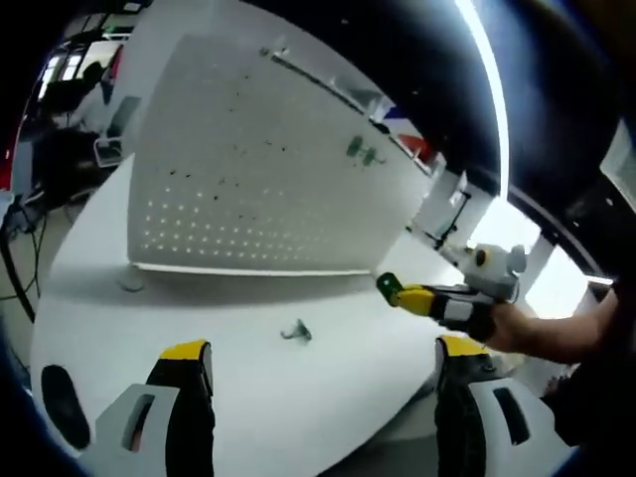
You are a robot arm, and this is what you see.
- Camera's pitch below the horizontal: 22°
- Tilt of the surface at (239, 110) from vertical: 0°
